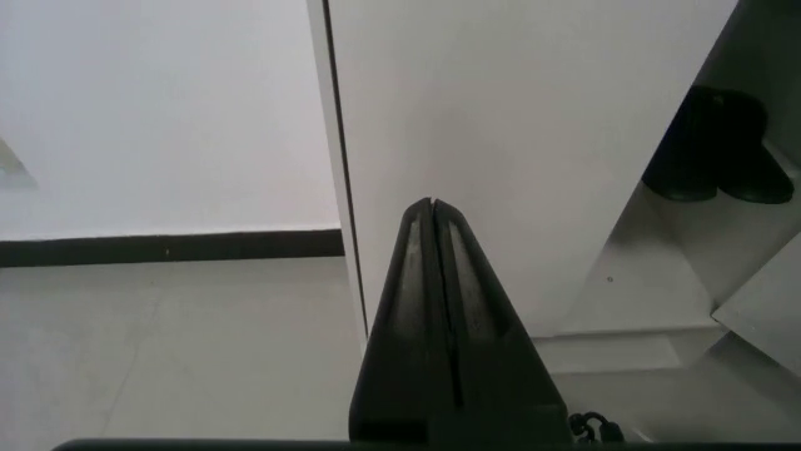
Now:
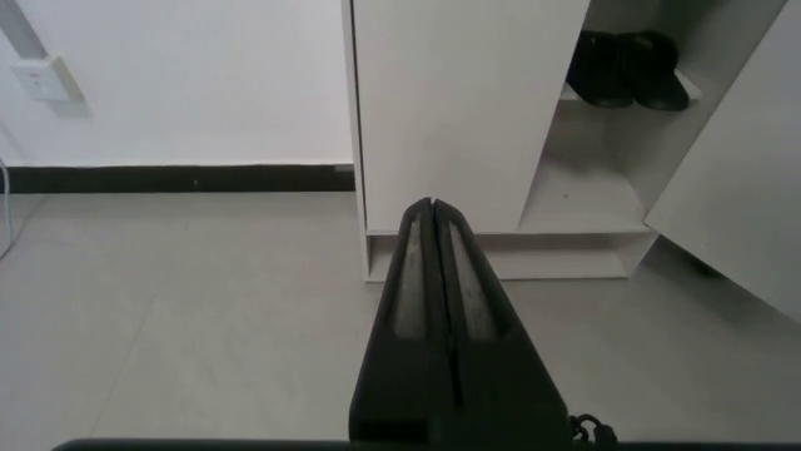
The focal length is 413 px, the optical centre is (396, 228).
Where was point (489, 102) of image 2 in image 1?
[528, 210]
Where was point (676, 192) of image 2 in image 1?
[762, 291]
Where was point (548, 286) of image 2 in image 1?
[588, 383]
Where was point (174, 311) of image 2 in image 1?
[134, 428]
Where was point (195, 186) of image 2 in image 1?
[167, 256]
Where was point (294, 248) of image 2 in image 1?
[281, 337]
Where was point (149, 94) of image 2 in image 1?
[101, 161]
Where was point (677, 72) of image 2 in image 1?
[766, 141]
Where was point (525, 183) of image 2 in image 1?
[568, 292]
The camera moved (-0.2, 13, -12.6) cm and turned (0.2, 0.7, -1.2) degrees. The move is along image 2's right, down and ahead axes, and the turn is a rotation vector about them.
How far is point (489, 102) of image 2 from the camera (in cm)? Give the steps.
Same point in image 1: (528, 210)
Lens distortion: small
Corrected for the turn = (528, 210) rotated by (-0.2, -0.7, 1.2) degrees = (523, 214)
Disparity in y = 214 - 102 = 112 px
Pixels from centre = 214 - 228 = -14 px
Depth = (focal length * move down - pixels from centre * move ahead) / disparity = (413 * 13 - (-14) * (-12.6)) / 112 = (5369 - 176.4) / 112 = 5192.6 / 112 = 46.4 cm
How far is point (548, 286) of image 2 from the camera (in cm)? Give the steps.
Same point in image 1: (588, 383)
Lens distortion: small
Corrected for the turn = (588, 383) rotated by (-0.2, -0.7, 1.2) degrees = (579, 388)
Disparity in y = 388 - 286 = 102 px
Pixels from centre = 388 - 228 = 160 px
Depth = (focal length * move down - pixels from centre * move ahead) / disparity = (413 * 13 - 160 * (-12.6)) / 102 = (5369 - (-2016)) / 102 = 7385 / 102 = 72.4 cm
